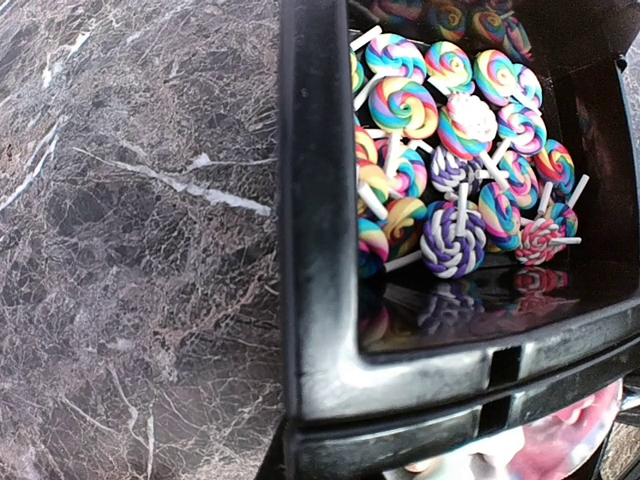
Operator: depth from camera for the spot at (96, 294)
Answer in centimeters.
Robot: 15 cm
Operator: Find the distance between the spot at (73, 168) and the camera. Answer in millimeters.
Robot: 151 mm
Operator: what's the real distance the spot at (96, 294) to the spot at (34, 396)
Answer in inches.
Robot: 3 in
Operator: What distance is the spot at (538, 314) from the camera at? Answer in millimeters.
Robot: 58 mm
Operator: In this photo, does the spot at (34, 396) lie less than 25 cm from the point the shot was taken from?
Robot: yes
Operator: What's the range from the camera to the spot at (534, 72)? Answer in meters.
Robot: 0.14 m
